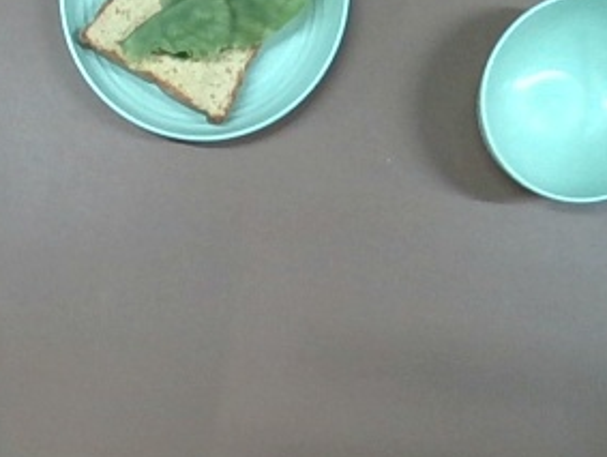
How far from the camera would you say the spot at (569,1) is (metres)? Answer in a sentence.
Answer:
Looking through the camera, the spot at (569,1) is about 0.597 metres away.
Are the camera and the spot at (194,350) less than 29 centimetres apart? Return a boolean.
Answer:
False
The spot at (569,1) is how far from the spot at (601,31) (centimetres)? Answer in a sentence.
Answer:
The distance separating the spot at (601,31) and the spot at (569,1) is roughly 3.5 centimetres.
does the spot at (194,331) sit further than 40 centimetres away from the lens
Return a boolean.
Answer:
True
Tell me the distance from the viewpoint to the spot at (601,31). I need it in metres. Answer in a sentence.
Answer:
Relative to the camera, the spot at (601,31) sits at a depth of 0.613 metres.
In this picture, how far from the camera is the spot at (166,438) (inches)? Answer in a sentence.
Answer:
The distance between the lens and the spot at (166,438) is 23.7 inches.
